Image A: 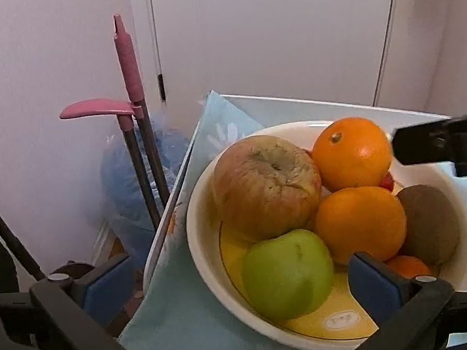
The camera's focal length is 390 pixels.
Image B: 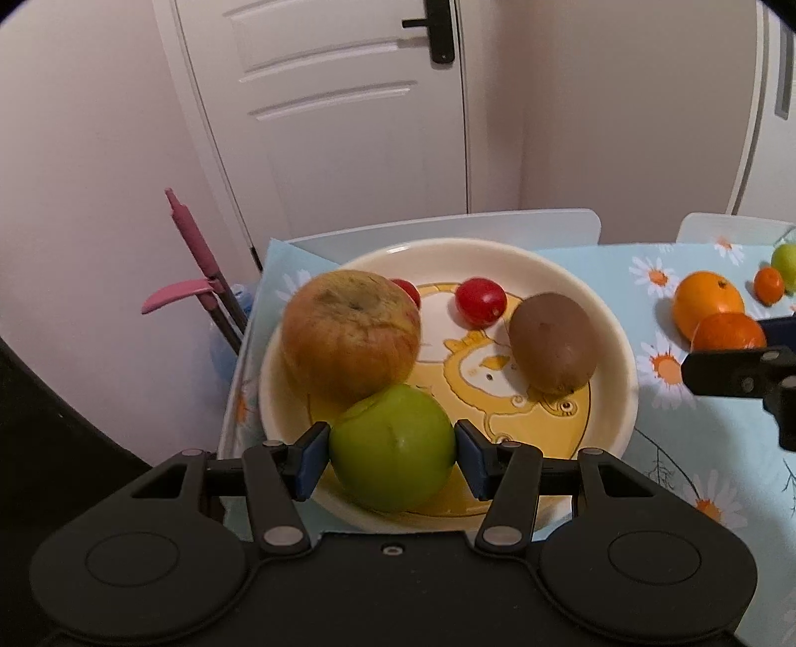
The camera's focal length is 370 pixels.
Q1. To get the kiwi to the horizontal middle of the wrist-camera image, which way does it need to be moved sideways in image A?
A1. left

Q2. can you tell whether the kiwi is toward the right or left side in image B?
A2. right

